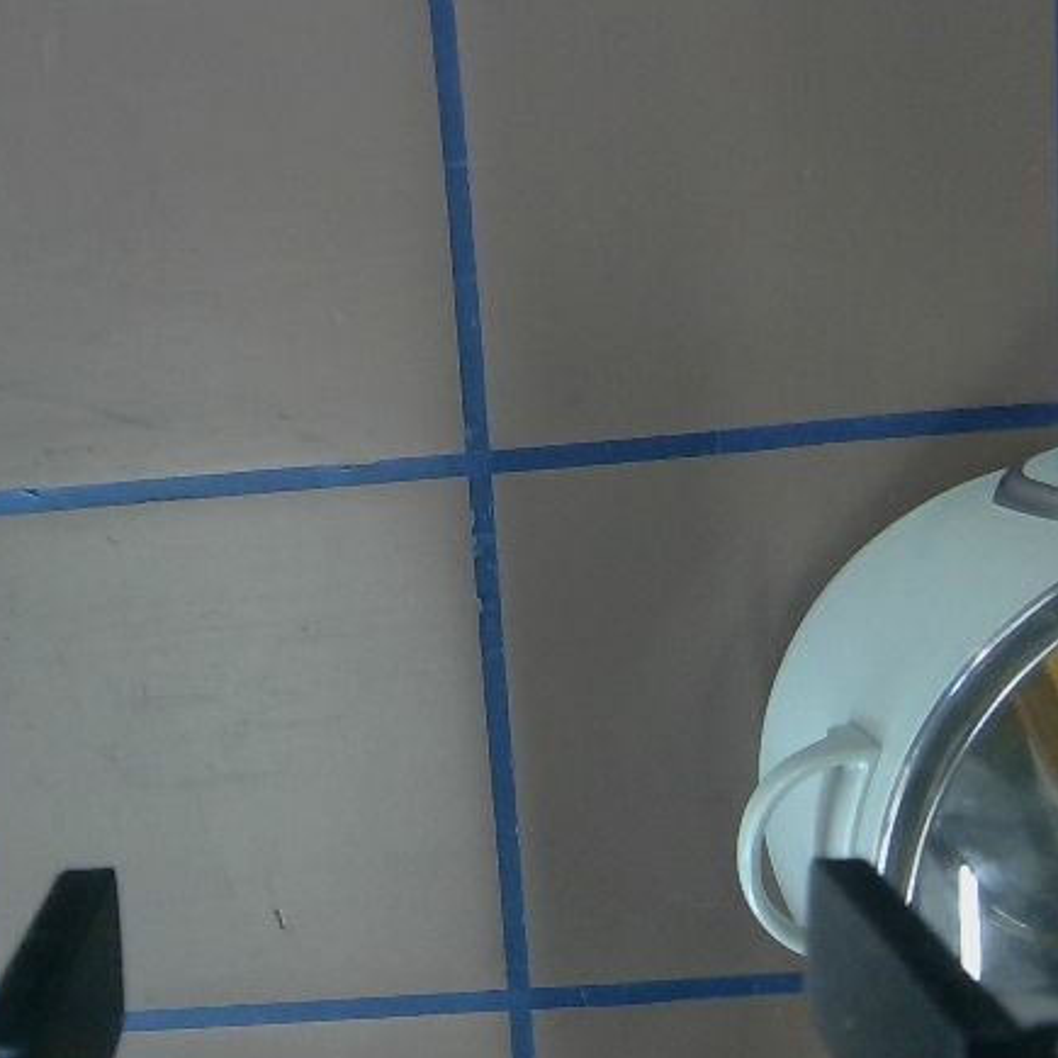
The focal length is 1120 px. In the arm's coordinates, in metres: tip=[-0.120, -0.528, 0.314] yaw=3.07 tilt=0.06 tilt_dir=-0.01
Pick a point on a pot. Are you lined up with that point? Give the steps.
Pot: pixel (869, 699)
Spot straight below the gripper: (443, 540)
Offset right in the picture ≈ 0.139 m
Offset up in the picture ≈ -0.037 m
Picture right, in the arm's axes = (cos(yaw), sin(yaw)) = (cos(3.07), sin(3.07)) = (-0.997, 0.072)
Picture up, in the arm's axes = (-sin(yaw), cos(yaw)) = (-0.072, -0.997)
Move = offset right * picture right + offset up * picture up = 0.139 * (-0.997, 0.072) + (-0.037) * (-0.072, -0.997) = (-0.136, 0.047) m
Goal = tip + move = (-0.120, -0.528) + (-0.136, 0.047) = (-0.256, -0.481) m
Length of the move = sqrt((-0.136)^2 + 0.047^2) = 0.144 m
Lined up (within 0.02 m)? 0.144 >= 0.02, so no
